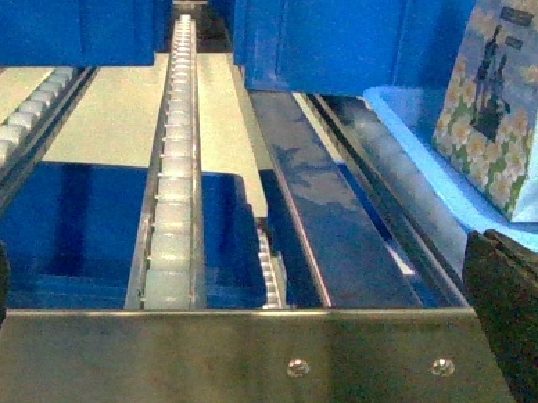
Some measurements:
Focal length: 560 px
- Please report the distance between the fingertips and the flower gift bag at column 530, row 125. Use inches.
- 10.2 inches
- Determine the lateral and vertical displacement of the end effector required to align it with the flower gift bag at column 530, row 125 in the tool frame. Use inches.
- 6.7 inches right; 3.1 inches down
